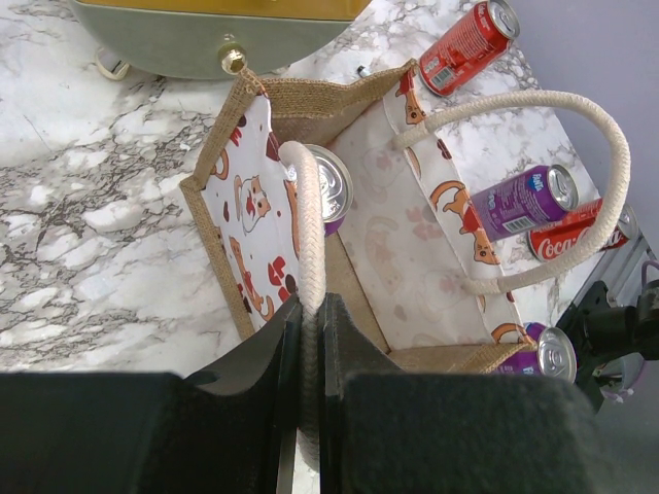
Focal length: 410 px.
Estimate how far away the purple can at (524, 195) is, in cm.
44.7
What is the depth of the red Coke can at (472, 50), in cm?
48.2
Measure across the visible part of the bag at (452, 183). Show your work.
Physical size ≈ 28.0 cm
Edges: (220, 284), (609, 116)
Size in pixels = sqrt((609 - 220)^2 + (284 - 116)^2) = 424 px
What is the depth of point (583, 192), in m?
0.69
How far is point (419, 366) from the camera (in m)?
0.33
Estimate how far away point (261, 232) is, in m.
0.25
